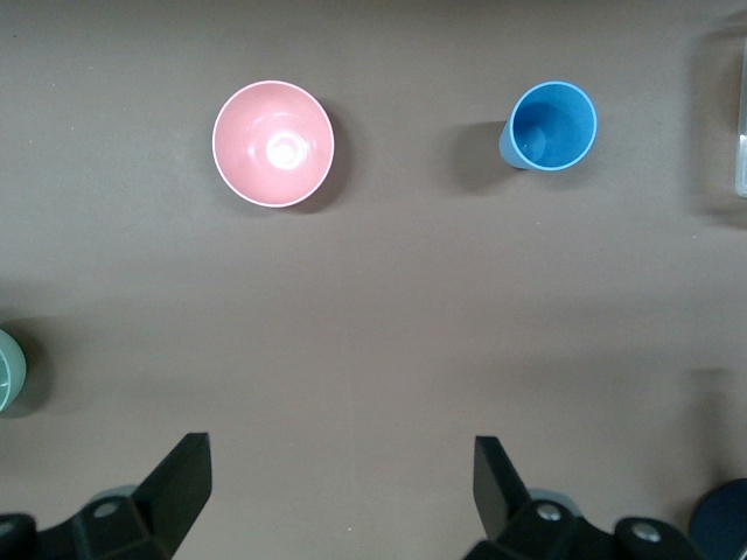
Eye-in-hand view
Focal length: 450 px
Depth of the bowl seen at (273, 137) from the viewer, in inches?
21.3

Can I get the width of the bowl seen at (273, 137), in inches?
5.4

